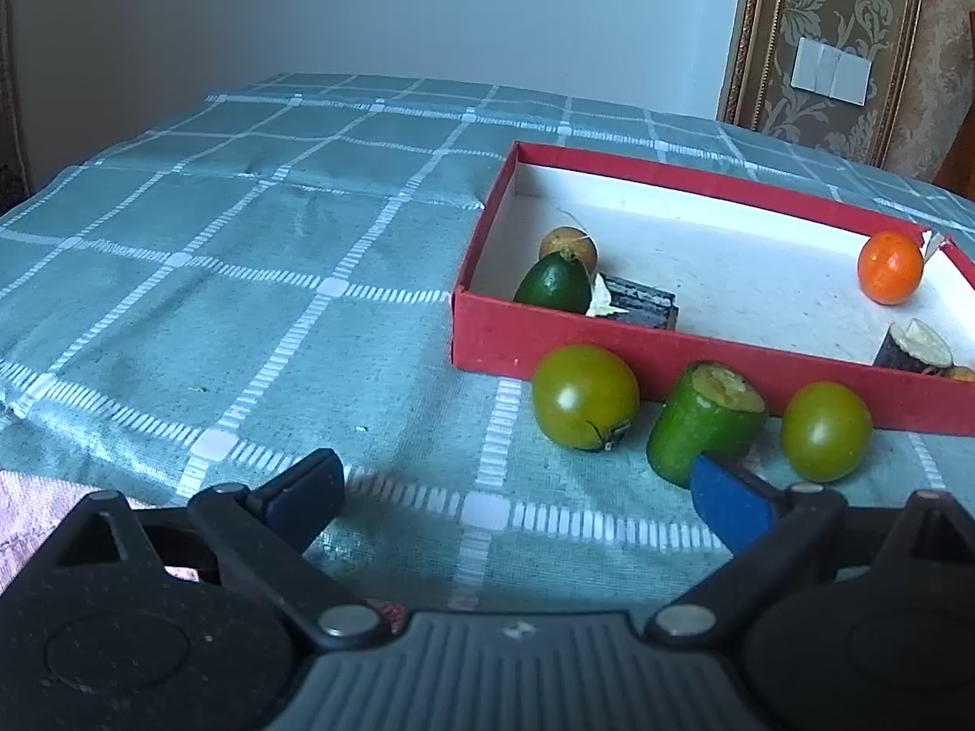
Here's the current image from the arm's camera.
open gripper how much for the round green tomato located at (584,393)? 1.3 in
which is deeper the dark green oval fruit located at (558,282) or the round green tomato located at (584,393) the dark green oval fruit
how far apart the round green tomato located at (584,393) and the dark green oval fruit located at (558,282) 2.1 in
